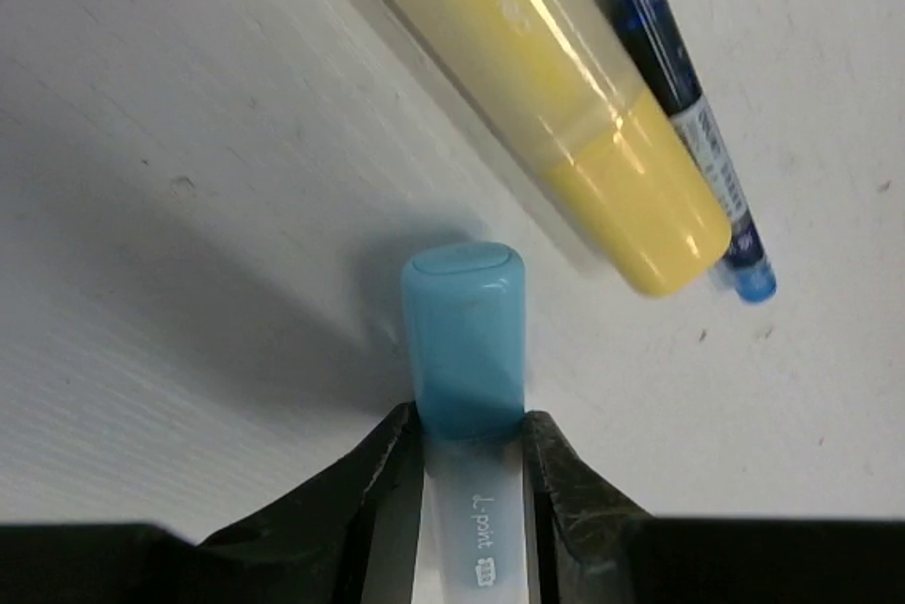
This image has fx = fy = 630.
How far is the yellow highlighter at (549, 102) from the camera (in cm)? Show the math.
Physical size ~ 2.4 cm
Opposite edges: (506, 139), (620, 45)
Apparent size = sqrt((620 - 506)**2 + (139 - 45)**2) = 148 px
Depth = focal length * physical size / apparent size = 630 * 2.4 / 148 = 10.2 cm
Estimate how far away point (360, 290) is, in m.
0.13
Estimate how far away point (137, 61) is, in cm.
9.5
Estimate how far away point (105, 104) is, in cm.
9.7
